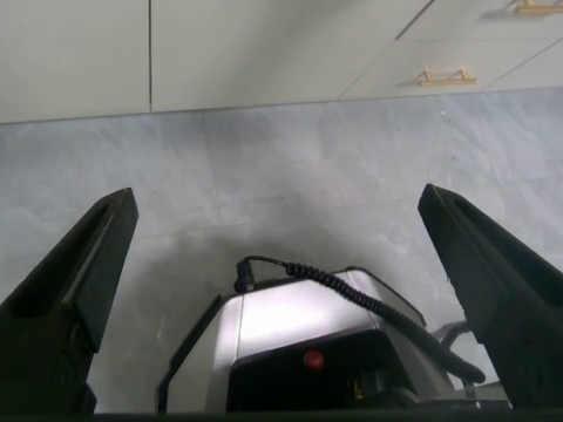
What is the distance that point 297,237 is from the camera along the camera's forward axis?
85.1 centimetres

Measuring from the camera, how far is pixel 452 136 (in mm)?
1057

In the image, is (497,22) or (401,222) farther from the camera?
(401,222)

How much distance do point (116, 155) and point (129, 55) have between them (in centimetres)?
28.2

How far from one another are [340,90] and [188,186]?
1.209ft

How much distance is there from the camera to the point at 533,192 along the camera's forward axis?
1.10m

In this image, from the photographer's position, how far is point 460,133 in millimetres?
1069

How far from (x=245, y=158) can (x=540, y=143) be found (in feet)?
2.87

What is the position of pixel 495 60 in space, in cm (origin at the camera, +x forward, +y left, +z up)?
(82.2, -43.3, 30.7)

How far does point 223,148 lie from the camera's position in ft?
2.75

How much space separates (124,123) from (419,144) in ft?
2.35

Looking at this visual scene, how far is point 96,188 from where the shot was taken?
0.73 metres

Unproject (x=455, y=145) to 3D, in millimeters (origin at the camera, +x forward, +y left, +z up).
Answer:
(1055, -454, 172)

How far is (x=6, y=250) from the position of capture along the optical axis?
65.7 centimetres

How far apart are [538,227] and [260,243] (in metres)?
0.77

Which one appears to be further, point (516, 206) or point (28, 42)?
point (516, 206)

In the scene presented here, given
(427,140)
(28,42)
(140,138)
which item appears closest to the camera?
(28,42)

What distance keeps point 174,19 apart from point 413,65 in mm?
475

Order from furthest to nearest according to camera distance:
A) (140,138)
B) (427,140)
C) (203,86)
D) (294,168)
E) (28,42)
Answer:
(427,140), (294,168), (140,138), (203,86), (28,42)

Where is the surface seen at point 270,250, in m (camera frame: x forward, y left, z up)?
(0.822, 0.028, -0.083)

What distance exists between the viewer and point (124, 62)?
1.759 ft

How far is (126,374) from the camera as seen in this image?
26.87 inches

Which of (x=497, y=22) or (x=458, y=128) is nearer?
(x=497, y=22)
